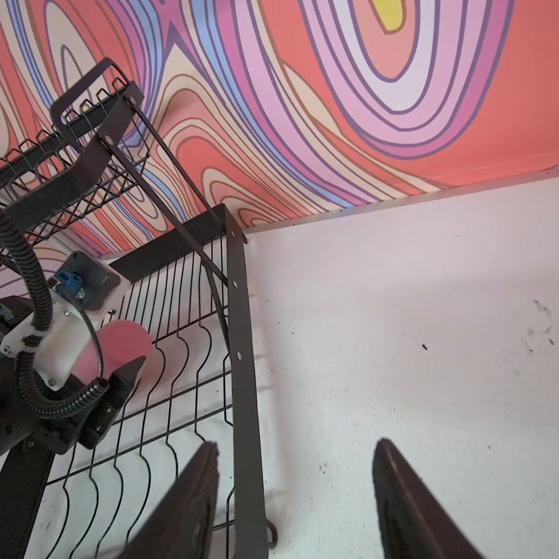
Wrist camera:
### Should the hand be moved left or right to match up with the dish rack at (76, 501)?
Left, judging by the image.

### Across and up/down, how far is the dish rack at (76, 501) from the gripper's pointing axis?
You'd move 22.5 cm left and 26.2 cm down.

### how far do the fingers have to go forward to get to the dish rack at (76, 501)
Roughly 13.9 cm.

